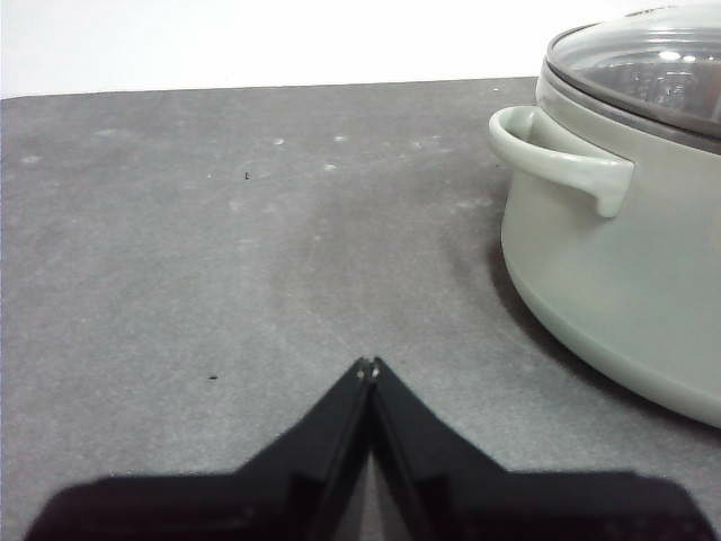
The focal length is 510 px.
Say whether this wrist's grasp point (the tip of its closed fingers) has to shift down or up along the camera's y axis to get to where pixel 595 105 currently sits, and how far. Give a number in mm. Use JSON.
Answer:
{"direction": "up", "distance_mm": 99}

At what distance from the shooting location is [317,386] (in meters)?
0.266

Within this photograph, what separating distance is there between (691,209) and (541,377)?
117 mm

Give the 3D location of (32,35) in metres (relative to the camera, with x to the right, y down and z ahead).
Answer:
(-0.423, -0.297, 0.642)

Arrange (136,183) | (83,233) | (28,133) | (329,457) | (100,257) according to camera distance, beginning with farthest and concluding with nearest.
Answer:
(28,133)
(136,183)
(83,233)
(100,257)
(329,457)

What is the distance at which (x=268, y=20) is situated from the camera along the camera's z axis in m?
0.664

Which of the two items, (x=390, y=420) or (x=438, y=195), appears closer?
(x=390, y=420)

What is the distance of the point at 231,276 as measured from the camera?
342 mm

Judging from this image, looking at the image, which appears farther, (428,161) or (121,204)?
(428,161)

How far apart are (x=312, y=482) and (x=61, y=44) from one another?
767 millimetres

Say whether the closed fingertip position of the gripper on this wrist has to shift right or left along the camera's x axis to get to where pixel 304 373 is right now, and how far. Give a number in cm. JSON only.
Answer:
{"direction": "left", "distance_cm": 3.5}

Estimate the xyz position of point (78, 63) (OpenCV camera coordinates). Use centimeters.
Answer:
(-37.8, -27.0, 66.8)

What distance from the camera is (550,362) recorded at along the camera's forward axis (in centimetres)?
27.9

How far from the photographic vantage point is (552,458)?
232 millimetres

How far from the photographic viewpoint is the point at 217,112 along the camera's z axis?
0.617 meters

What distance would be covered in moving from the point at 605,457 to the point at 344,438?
0.616 feet

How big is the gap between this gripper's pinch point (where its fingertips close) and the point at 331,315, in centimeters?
19.0

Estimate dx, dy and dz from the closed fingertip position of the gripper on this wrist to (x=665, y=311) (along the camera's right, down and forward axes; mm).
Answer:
(121, -13, 88)

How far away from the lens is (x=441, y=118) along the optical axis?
0.596 metres

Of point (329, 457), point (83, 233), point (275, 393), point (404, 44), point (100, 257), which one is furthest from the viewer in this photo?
point (404, 44)

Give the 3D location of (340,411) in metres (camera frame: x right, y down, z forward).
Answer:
(-0.005, 0.027, 0.100)

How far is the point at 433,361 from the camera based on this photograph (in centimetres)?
28.1

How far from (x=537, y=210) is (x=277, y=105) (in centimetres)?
46.7

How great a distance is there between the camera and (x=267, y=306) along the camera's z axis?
1.043ft

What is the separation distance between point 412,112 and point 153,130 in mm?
297

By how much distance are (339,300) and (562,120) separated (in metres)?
0.164
